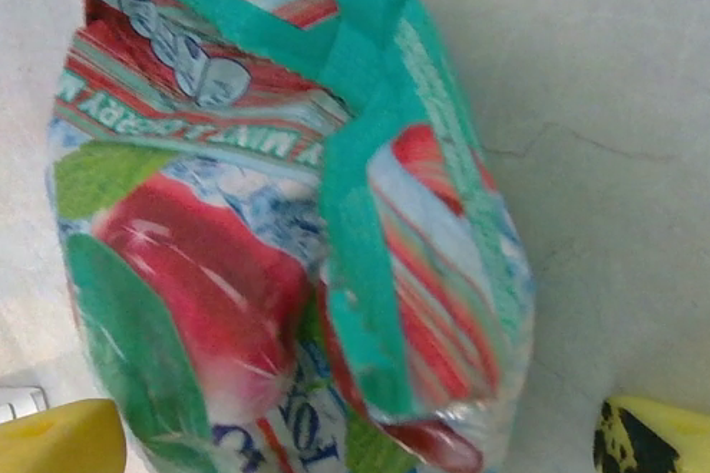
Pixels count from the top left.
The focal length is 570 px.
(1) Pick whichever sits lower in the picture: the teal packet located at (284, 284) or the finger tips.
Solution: the finger tips
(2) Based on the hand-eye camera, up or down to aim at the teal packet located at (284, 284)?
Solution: up
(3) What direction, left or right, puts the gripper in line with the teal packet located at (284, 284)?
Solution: left
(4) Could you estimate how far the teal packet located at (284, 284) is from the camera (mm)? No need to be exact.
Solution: 79
